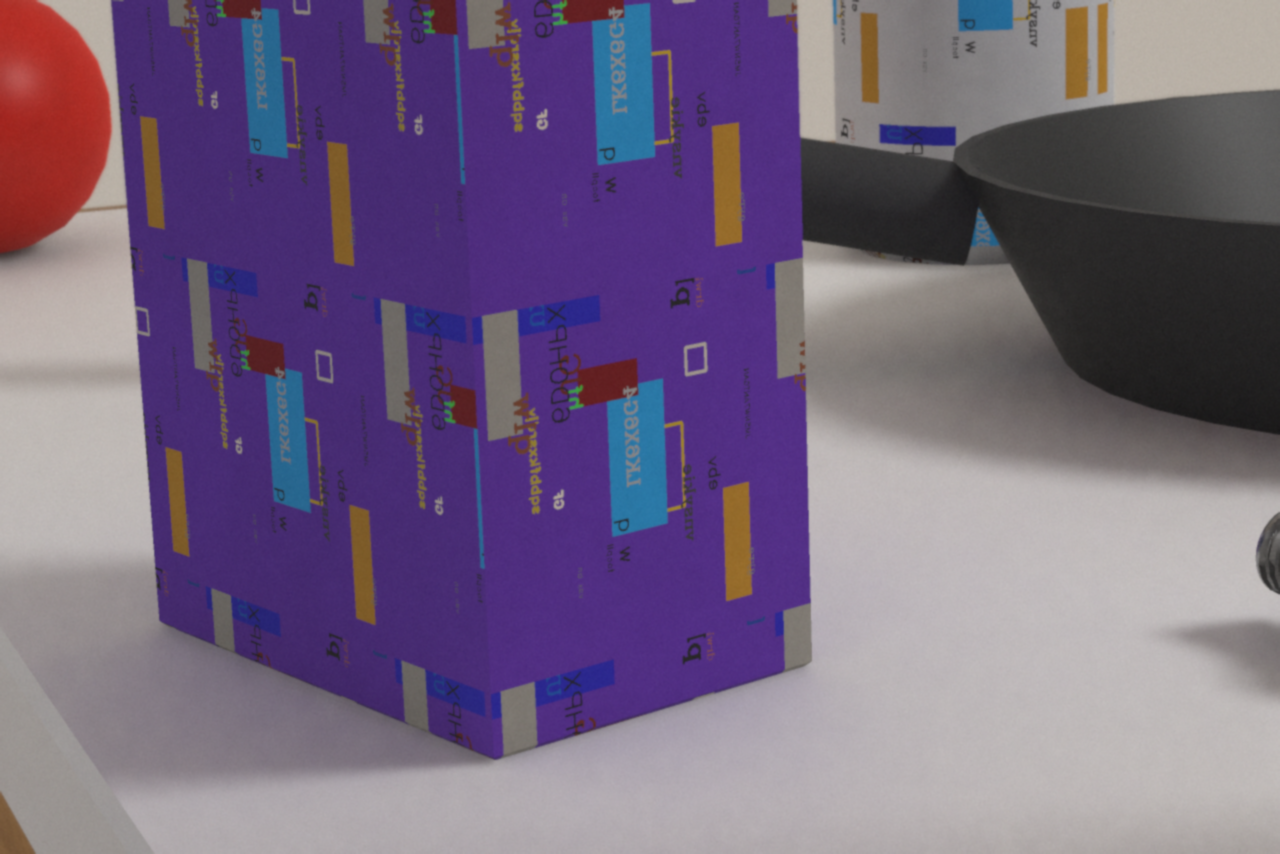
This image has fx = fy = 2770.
[INFO] pixel x=1074, y=76 observed depth: 720 millimeters
[INFO] distance from pixel x=149, y=341 to pixel x=727, y=181: 99 millimeters
[INFO] depth of pixel x=13, y=241: 787 millimeters
[INFO] pixel x=727, y=181 camera distance: 381 millimeters
[INFO] pixel x=471, y=415 range from camera: 360 millimeters
[INFO] pixel x=339, y=346 distance to camera: 382 millimeters
